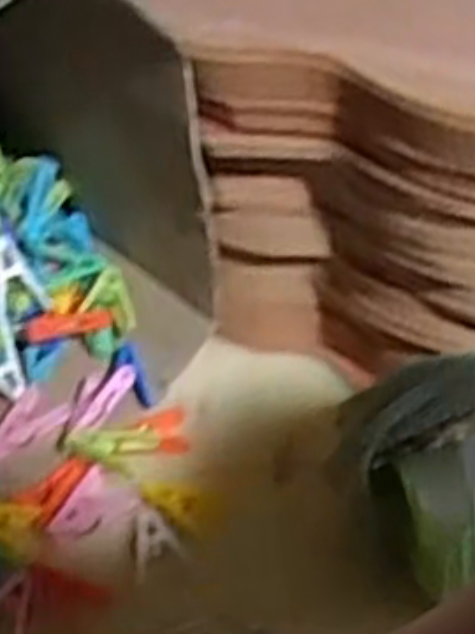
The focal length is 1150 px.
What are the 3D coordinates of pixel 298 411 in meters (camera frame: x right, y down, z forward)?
(0.040, 0.061, 0.750)

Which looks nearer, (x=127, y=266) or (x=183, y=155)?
(x=183, y=155)

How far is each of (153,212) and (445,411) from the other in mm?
256

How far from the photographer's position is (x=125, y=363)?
29.49 inches

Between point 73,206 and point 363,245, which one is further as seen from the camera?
point 73,206

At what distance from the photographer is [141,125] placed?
70.2cm

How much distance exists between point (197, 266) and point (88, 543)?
0.624ft

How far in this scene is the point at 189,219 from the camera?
72.6 centimetres

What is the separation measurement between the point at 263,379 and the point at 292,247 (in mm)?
99

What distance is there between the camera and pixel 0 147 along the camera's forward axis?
849 millimetres

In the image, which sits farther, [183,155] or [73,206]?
[73,206]

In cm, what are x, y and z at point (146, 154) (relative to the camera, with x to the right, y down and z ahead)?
(-5.4, -9.7, 71.5)

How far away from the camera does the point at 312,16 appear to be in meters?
0.666

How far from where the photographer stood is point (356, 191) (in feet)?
2.151

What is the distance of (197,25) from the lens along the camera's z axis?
653 millimetres

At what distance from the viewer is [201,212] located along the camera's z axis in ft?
2.332

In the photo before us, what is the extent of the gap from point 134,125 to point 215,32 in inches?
3.44

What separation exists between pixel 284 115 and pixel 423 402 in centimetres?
18.2

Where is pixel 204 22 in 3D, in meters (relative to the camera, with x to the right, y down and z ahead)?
(-0.017, -0.159, 0.655)

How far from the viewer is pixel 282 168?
0.681m

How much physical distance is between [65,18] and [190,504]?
0.290m
